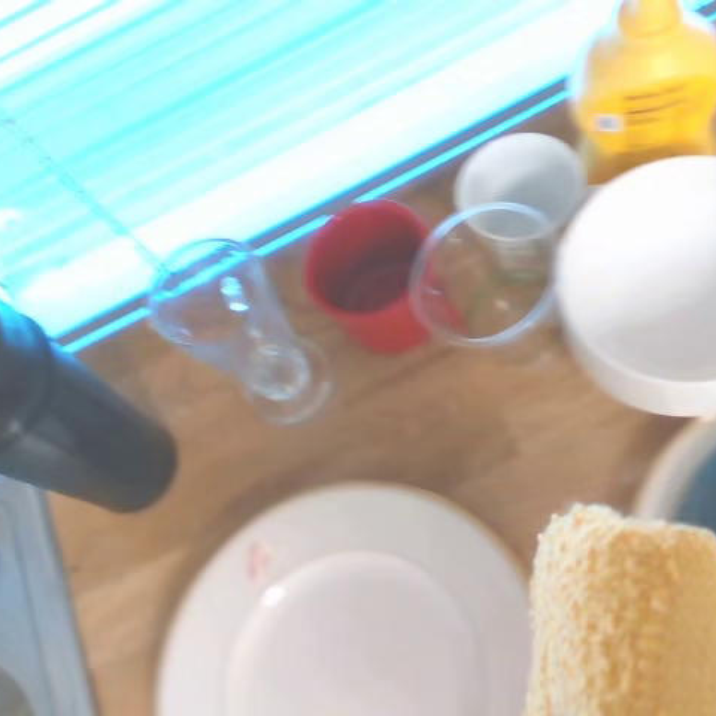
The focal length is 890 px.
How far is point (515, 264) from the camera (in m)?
0.61
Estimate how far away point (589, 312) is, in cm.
56.4
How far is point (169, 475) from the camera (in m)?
0.65
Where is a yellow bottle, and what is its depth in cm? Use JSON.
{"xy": [651, 73], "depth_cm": 54.9}
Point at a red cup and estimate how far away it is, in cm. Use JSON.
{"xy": [366, 276], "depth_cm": 65.4}
